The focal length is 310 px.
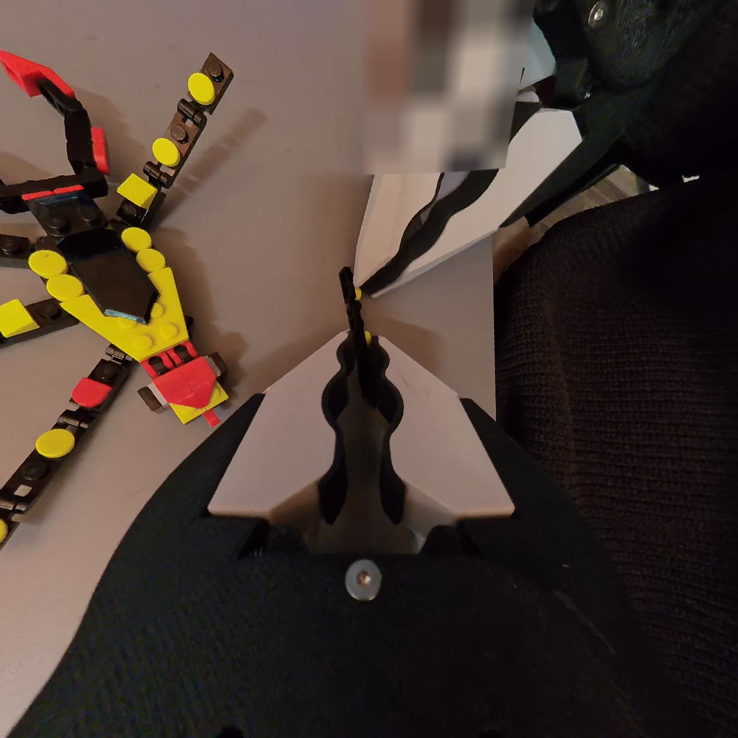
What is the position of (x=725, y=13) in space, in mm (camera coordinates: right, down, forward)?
(206, -205, 178)

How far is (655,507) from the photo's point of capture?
0.516 ft

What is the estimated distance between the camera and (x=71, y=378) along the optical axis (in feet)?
0.339

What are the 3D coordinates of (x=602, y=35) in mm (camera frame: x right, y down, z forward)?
(73, -104, 97)

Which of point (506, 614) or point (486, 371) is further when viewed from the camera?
point (486, 371)

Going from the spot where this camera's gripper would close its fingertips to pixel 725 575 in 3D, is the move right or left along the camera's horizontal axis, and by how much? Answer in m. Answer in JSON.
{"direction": "right", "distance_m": 0.161}

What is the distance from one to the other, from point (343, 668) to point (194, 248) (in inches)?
5.66

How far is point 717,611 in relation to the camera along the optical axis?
0.458 ft

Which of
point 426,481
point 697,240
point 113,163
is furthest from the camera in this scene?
point 697,240

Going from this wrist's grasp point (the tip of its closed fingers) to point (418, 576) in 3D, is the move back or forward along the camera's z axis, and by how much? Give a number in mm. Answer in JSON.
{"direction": "back", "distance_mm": 102}

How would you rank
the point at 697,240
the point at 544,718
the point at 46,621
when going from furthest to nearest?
the point at 697,240 → the point at 46,621 → the point at 544,718

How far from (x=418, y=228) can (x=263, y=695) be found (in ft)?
0.506

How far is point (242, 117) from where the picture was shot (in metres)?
0.150

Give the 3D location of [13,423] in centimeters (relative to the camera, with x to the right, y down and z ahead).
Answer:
(-10.9, 1.7, 9.5)

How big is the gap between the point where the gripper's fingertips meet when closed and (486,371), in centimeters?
8.6

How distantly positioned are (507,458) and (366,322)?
0.103 metres

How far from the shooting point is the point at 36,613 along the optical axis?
90 millimetres

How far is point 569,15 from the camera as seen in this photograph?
0.094 metres

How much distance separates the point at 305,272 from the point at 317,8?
0.569ft

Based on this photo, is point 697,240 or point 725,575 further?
point 697,240

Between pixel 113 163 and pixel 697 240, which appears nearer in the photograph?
pixel 113 163

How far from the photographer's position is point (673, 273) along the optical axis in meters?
0.186

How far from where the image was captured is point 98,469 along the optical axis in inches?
4.01

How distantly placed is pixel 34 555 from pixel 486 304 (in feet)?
0.763

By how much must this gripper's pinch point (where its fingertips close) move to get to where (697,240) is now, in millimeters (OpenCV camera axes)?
(195, -62, 31)

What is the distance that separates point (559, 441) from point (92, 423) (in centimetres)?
20.9

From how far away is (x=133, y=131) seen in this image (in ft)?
0.416
